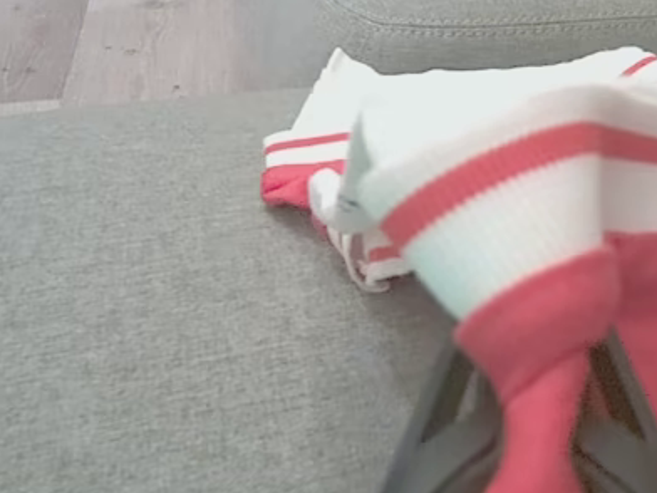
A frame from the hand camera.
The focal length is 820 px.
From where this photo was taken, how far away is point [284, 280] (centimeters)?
22.5 centimeters
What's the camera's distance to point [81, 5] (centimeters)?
142.6 centimeters
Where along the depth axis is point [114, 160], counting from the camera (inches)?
11.7 inches
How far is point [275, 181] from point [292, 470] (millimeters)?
107 millimeters
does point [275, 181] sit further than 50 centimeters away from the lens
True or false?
False
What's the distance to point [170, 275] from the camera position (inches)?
9.1 inches
